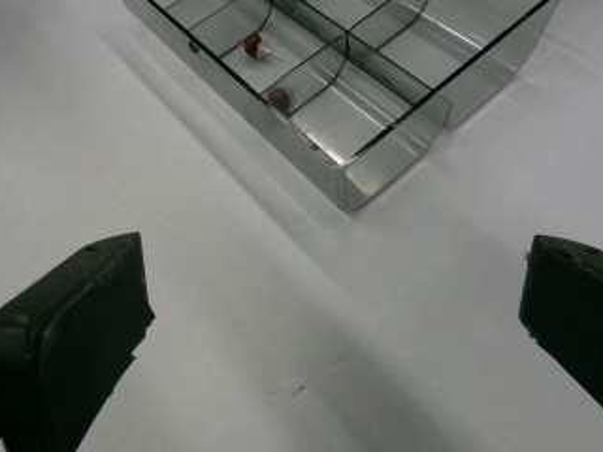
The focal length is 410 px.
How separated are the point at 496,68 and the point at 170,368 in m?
0.182

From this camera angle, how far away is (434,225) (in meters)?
0.173

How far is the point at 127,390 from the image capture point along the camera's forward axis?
158mm

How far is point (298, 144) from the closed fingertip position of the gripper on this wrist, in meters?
0.055

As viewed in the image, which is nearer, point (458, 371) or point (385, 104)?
point (458, 371)

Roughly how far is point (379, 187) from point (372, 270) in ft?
0.116

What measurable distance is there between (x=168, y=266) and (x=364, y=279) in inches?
3.34

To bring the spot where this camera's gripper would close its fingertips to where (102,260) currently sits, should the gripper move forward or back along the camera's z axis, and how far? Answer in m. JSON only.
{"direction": "back", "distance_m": 0.037}

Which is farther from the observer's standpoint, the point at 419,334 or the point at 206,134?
the point at 206,134

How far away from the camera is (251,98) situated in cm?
16.0

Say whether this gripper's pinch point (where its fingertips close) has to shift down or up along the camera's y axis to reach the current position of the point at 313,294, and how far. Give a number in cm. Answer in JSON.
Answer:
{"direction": "down", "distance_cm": 2.0}

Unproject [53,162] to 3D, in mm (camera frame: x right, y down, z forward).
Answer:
(-129, -33, 210)

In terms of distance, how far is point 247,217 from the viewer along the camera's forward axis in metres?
0.184

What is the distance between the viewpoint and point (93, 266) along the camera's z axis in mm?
73

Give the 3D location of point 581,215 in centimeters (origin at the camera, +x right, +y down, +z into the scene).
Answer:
(11.5, -0.4, 16.8)

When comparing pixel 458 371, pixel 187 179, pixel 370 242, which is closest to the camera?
pixel 458 371

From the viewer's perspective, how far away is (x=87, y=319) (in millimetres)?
67

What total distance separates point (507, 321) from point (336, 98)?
4.95 inches

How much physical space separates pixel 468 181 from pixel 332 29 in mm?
100

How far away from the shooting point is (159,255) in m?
0.181

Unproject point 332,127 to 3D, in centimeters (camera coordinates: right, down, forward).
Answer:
(1.5, -4.8, 19.7)

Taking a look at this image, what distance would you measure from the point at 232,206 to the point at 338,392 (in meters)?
0.091

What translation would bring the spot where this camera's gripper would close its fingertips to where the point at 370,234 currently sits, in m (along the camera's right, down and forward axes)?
(0.021, -0.005, 0.062)

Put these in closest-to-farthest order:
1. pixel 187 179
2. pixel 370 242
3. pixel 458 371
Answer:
pixel 458 371 → pixel 370 242 → pixel 187 179

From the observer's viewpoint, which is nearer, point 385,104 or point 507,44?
point 507,44

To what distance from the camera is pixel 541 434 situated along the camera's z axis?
0.453ft

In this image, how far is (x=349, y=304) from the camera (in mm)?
163
